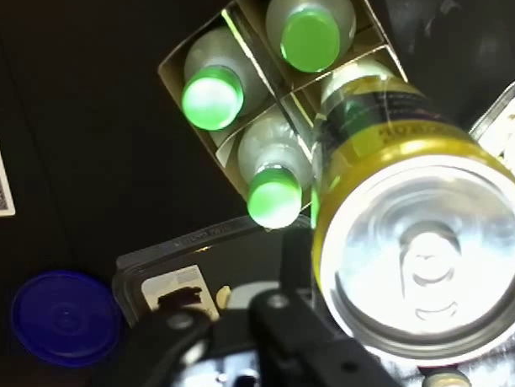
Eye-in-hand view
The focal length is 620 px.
**Question:** Which half of the photo would a careless crop have to discard to lose the blue lid, left or right? Answer in JSON.
**Answer:** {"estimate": "left"}

**Question:** A crop window starts centred on the image; to move it farther from the blue lid, should it slide left or right? Answer in JSON.
**Answer:** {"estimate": "right"}

